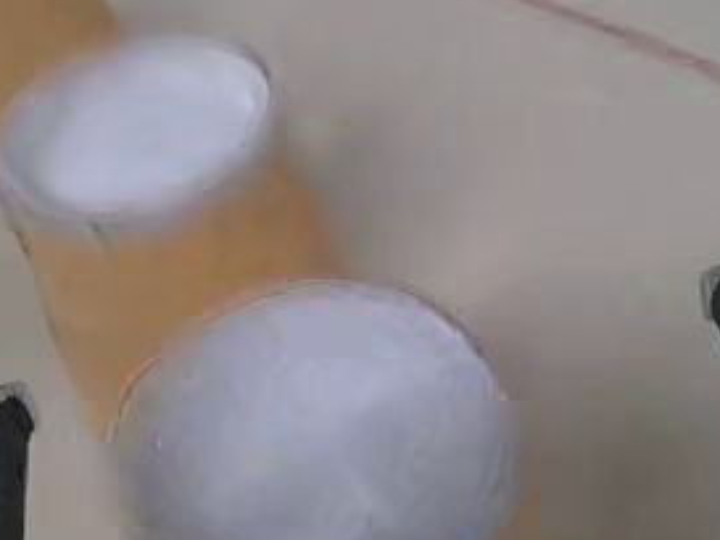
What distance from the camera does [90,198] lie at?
17.4 centimetres

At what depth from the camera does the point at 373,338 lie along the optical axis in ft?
0.406

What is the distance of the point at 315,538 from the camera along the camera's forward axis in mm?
106

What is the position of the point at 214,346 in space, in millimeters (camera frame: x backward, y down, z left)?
(-115, 9, 16)

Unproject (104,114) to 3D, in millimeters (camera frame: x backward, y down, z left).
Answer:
(-190, -29, 47)

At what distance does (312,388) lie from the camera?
113 millimetres

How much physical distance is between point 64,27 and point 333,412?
0.661 ft

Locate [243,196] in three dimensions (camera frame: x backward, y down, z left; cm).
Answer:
(-18.0, -1.3, 2.0)

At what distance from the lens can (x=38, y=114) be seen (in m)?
0.190

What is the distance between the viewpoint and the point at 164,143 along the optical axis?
0.598 feet

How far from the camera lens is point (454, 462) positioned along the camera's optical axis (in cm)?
11.5

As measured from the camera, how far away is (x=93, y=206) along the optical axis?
0.172m

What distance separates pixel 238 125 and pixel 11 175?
41mm

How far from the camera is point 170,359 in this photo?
116 millimetres
